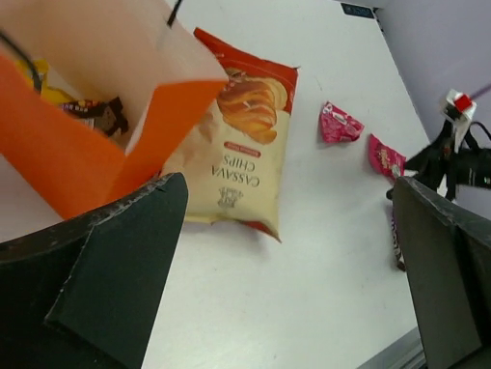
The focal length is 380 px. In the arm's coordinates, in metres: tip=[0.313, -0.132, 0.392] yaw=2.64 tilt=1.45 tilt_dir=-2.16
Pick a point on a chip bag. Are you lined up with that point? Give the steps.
Chip bag: pixel (230, 158)
Spot straight below the gripper: (107, 298)
Offset right in the picture ≈ 0.087 m
Offset up in the picture ≈ 0.161 m
Picture right, in the arm's axes = (cos(yaw), sin(yaw)) = (cos(2.64), sin(2.64)) = (-0.877, 0.481)
Picture up, in the arm's axes = (-sin(yaw), cos(yaw)) = (-0.481, -0.877)
Move = offset right · picture right + offset up · picture up = 0.087 · (-0.877, 0.481) + 0.161 · (-0.481, -0.877) = (-0.154, -0.099) m
Target = tip + move = (0.313, -0.132) + (-0.154, -0.099) = (0.159, -0.231) m
Distance to move = √((-0.154)² + (-0.099)²) = 0.183 m
Lined up (within 0.02 m)? 0.183 ≥ 0.02, so no
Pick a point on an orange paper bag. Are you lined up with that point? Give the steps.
Orange paper bag: pixel (78, 7)
Spot straight below the gripper: (107, 298)
Offset right in the picture ≈ -0.113 m
Offset up in the picture ≈ 0.227 m
Picture right, in the arm's axes = (cos(yaw), sin(yaw)) = (cos(2.64), sin(2.64)) = (-0.877, 0.481)
Picture up, in the arm's axes = (-sin(yaw), cos(yaw)) = (-0.481, -0.877)
Move = offset right · picture right + offset up · picture up = -0.113 · (-0.877, 0.481) + 0.227 · (-0.481, -0.877) = (-0.010, -0.253) m
Target = tip + move = (0.313, -0.132) + (-0.010, -0.253) = (0.303, -0.385) m
Distance to move = √((-0.010)² + (-0.253)²) = 0.253 m
Lined up (within 0.02 m)? 0.253 ≥ 0.02, so no
